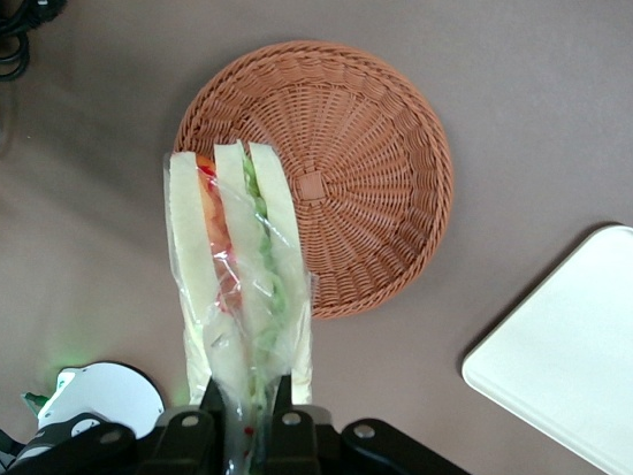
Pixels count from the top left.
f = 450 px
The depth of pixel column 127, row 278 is 59 centimeters.
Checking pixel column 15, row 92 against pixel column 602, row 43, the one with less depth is pixel column 602, row 43.
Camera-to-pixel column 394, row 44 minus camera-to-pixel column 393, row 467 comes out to 35 centimeters.
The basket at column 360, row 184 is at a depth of 49 centimeters.
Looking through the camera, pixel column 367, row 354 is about 59 centimeters away.
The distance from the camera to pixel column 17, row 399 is 70 centimeters.
